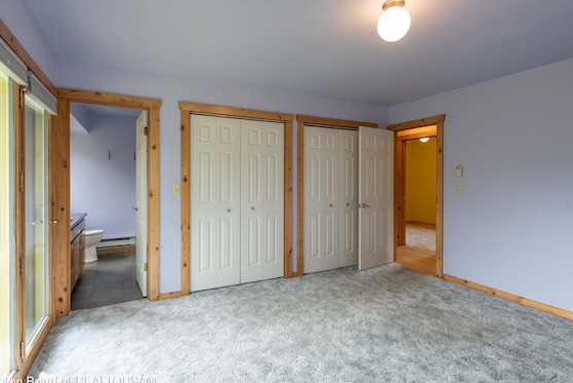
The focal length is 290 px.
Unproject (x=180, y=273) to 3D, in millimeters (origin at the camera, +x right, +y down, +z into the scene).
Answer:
(-1133, 871, 3131)

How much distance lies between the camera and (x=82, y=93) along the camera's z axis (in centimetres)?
264

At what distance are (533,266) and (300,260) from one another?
7.97 ft

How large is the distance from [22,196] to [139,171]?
1.53 m

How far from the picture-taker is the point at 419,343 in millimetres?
2271

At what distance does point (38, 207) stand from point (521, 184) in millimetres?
4492

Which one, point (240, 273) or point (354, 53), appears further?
point (240, 273)

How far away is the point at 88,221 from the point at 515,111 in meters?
6.20

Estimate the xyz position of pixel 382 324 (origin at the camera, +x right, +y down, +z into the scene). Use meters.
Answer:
(0.82, 1.13, 2.55)

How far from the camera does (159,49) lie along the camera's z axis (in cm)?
244

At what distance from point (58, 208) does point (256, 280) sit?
215 centimetres

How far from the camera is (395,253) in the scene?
4.54m

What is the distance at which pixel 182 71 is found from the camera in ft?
9.61

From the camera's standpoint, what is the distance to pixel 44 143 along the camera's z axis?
241 cm

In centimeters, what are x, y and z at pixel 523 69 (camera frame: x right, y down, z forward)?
(235, -122, 294)

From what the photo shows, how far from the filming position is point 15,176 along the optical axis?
1754 mm

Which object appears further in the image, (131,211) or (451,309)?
(131,211)

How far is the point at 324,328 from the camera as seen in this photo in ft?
8.18

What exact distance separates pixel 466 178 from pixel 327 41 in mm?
2439

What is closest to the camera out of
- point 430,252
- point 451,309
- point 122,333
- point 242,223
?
point 122,333

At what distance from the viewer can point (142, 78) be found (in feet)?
9.53

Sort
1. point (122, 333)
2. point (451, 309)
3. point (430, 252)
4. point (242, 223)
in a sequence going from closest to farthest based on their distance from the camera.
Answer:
1. point (122, 333)
2. point (451, 309)
3. point (242, 223)
4. point (430, 252)

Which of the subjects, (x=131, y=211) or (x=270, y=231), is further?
(x=131, y=211)
